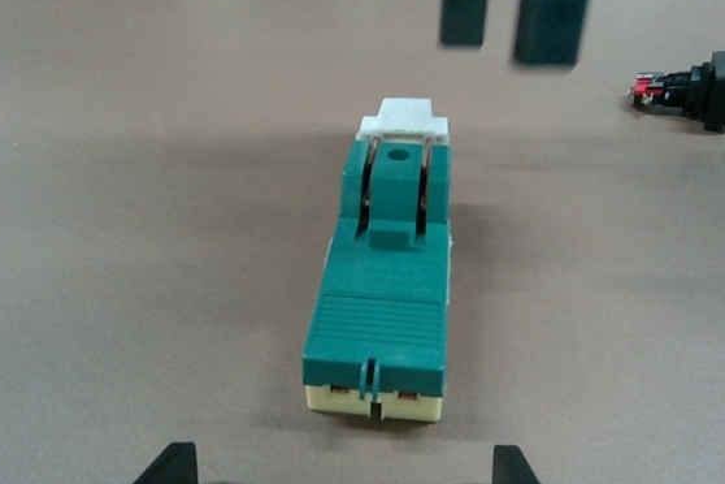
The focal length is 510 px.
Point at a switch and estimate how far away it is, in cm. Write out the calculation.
Pixel: (381, 292)
Edge pixels: (328, 255), (450, 261)
Span in pixels = √((450 - 328)² + (261 - 255)²) = 122 px
Real span ≈ 4.3 cm
Distance from the camera = focal length × real span / span in pixels = 510 × 4.3 / 122 = 18.0 cm
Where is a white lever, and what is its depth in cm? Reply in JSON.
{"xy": [403, 119], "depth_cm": 21.5}
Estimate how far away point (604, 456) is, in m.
0.16
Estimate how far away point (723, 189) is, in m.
0.27
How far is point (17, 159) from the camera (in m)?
0.29
